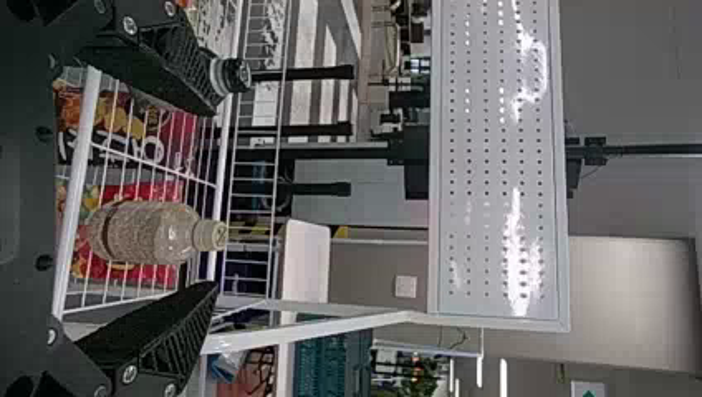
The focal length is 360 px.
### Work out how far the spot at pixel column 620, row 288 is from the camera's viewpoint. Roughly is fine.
1.9 m

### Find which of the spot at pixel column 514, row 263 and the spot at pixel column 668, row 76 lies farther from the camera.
the spot at pixel column 668, row 76

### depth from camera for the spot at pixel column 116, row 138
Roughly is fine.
0.6 m

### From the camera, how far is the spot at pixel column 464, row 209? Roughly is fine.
0.5 m

